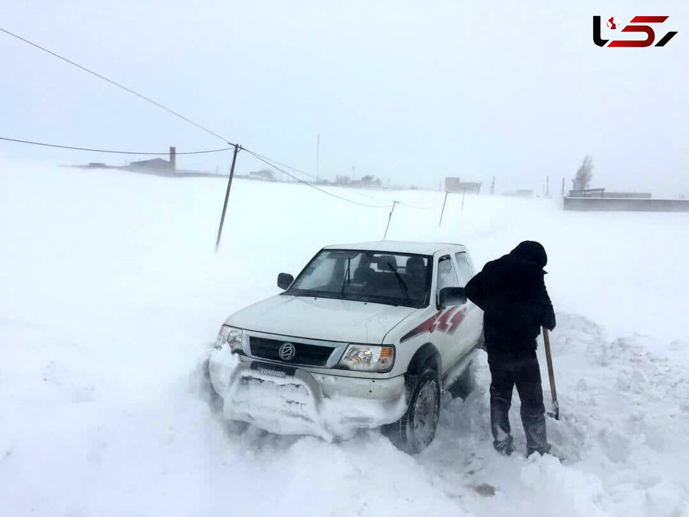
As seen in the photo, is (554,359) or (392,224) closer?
(554,359)

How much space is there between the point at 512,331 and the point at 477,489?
4.11 feet

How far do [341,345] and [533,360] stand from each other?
1.63 meters

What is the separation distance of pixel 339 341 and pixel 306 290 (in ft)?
4.88

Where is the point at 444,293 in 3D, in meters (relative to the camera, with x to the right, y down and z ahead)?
(0.92, 0.33, 4.95)

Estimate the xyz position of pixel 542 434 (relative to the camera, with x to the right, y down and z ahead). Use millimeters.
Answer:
(1621, 1438, 4387)

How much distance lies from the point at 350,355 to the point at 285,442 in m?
0.91

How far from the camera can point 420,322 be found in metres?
4.58

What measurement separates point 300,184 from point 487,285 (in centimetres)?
5138

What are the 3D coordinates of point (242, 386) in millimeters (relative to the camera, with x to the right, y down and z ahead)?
(-788, 982, 4129)

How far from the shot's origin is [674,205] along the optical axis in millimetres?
44344

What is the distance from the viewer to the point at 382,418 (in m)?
3.91

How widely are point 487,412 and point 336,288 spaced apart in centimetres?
194

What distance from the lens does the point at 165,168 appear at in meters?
57.5

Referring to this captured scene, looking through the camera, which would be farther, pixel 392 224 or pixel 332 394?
pixel 392 224

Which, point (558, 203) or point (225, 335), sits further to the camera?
point (558, 203)

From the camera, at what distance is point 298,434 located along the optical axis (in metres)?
4.01

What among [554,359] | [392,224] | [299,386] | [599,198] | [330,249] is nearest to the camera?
[299,386]

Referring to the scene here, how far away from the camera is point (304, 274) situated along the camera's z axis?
5770mm

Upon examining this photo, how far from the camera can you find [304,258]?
18.4 m

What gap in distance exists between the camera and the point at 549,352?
205 inches

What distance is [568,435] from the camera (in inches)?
184

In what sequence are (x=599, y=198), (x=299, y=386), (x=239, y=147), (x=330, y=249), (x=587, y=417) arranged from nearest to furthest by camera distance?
(x=299, y=386) < (x=587, y=417) < (x=330, y=249) < (x=239, y=147) < (x=599, y=198)
